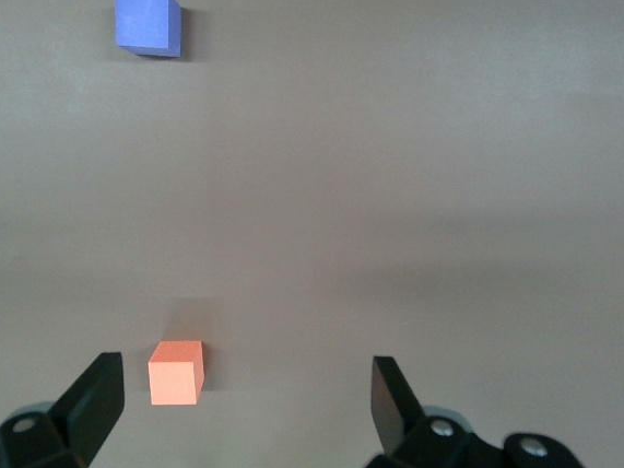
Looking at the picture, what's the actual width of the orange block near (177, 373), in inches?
3.1 inches.

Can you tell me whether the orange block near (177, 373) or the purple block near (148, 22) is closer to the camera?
The purple block.

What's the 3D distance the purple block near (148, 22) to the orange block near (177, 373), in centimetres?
43.2 centimetres.

